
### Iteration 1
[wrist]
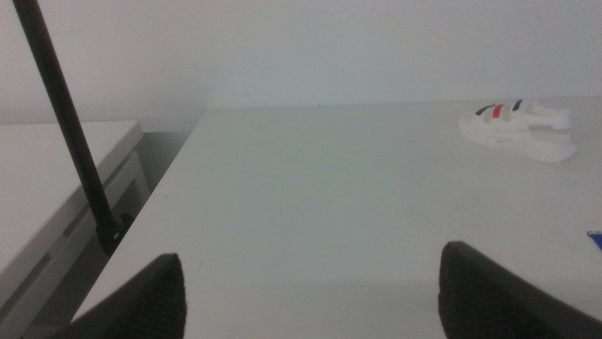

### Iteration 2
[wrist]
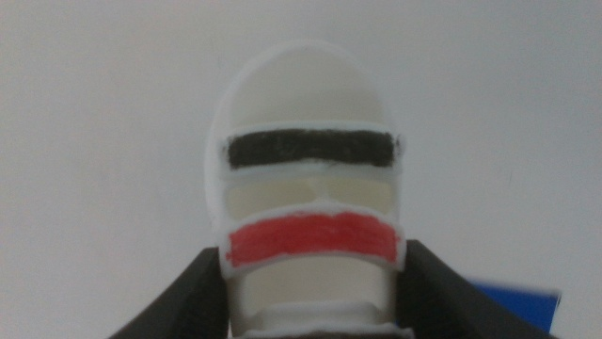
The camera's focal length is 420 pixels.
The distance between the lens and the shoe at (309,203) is 0.096 m.
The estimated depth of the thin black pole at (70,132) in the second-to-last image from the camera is 0.425 m.
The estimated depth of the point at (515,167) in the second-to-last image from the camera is 0.448 m.
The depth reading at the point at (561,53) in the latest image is 0.294 m.
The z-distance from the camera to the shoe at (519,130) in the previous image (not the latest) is 0.468 m.
